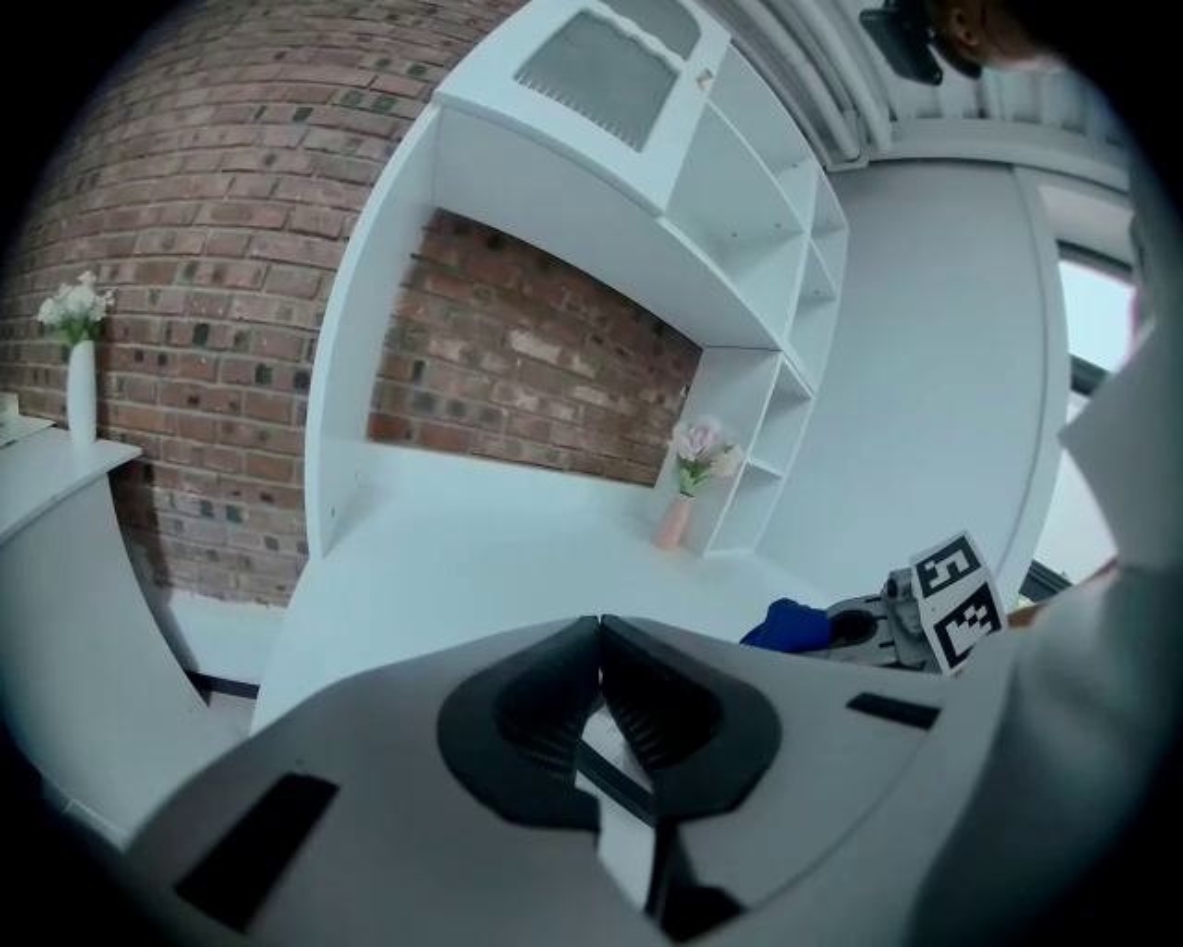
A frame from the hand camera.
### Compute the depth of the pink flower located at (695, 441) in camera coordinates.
approximately 0.484 metres

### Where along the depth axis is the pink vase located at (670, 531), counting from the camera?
approximately 0.597 metres

